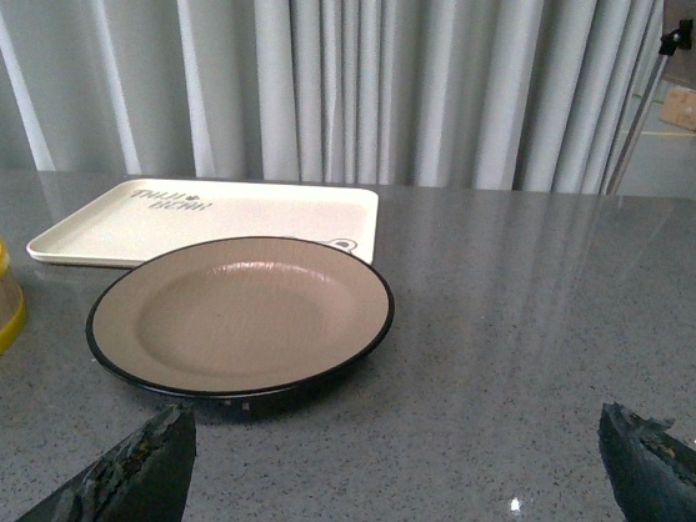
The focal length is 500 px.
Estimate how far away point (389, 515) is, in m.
0.273
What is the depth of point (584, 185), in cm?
77.9
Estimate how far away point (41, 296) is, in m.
0.476
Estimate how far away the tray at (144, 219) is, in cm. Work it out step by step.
True size ≈ 38.7 cm
Edges: (59, 222), (375, 222)
Apparent size = 375 - 59 = 316 px
Distance from the camera = focal length × true size / apparent size = 500 × 38.7 / 316 = 61.2 cm
